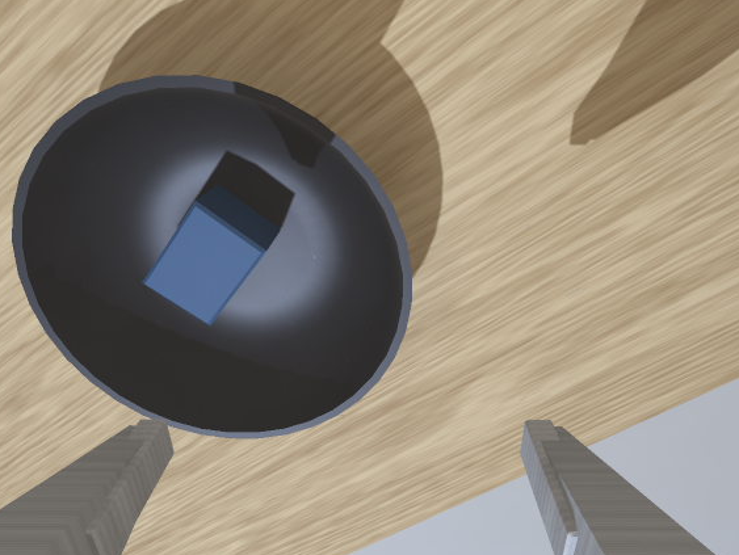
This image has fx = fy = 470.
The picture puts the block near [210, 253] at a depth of 16.0 centimeters.
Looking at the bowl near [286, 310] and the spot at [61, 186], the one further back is the bowl near [286, 310].
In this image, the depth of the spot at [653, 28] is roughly 15.1 centimeters.
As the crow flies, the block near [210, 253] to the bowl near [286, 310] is 4.5 centimeters.
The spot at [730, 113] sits 16.0 centimeters from the camera.
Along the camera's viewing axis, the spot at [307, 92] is 16.4 centimeters out.
